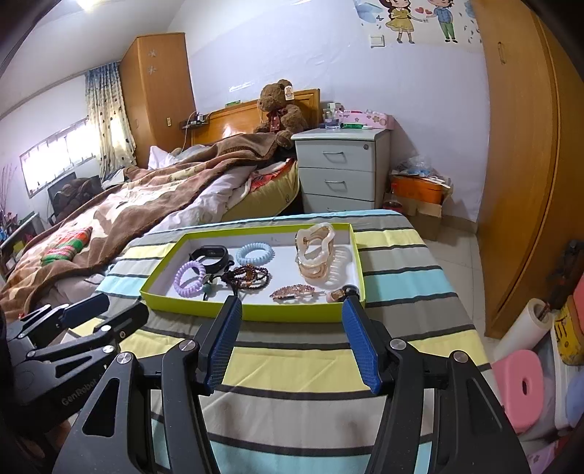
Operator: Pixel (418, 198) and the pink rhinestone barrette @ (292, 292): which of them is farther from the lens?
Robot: pixel (418, 198)
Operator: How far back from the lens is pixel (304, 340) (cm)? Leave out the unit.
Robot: 21
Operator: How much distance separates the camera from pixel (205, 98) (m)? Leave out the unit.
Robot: 1.77
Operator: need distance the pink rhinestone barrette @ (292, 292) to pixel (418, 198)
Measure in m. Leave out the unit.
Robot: 1.05
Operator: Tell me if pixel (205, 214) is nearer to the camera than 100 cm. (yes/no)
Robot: Yes.
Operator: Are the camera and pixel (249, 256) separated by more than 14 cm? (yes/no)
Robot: Yes.
